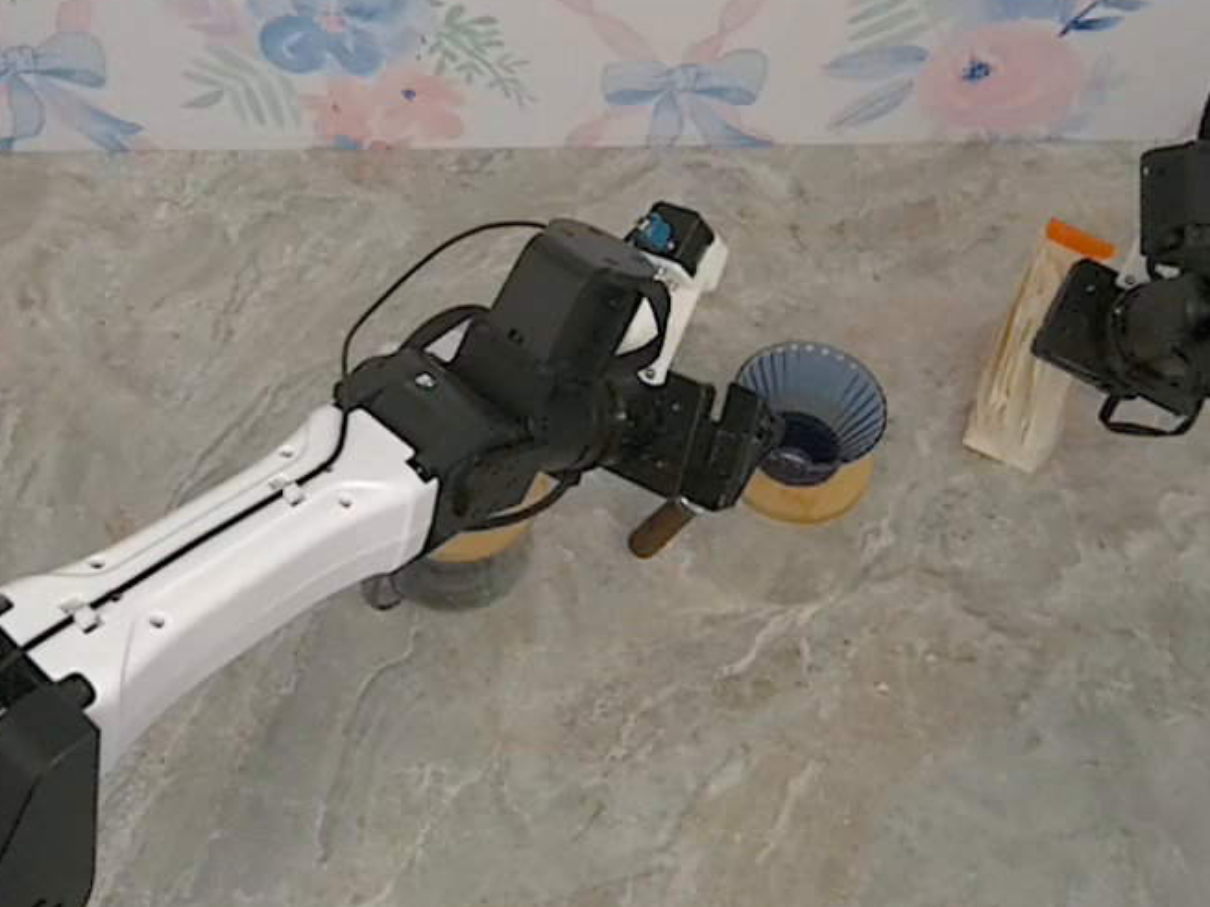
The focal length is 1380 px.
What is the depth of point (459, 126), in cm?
124.1
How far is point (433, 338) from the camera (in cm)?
66.0
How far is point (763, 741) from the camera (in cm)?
90.7
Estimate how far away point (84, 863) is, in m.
0.479
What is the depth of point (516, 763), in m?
0.895
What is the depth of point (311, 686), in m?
0.926
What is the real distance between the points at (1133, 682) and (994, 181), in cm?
47.0
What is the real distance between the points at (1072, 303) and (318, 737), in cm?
55.8
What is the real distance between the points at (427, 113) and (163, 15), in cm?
24.0
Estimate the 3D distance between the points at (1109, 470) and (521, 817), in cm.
51.8
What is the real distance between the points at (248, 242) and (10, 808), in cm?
77.0
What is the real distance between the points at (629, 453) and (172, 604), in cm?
29.9
